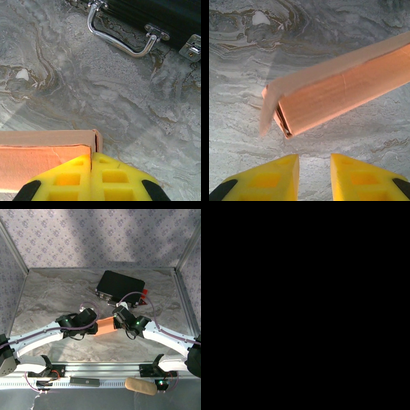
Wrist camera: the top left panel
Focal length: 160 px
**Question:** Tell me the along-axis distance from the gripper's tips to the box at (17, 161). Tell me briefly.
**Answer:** 1.4 cm ahead.

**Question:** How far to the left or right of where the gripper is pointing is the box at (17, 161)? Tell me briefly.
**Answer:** Close to 5.0 cm left.

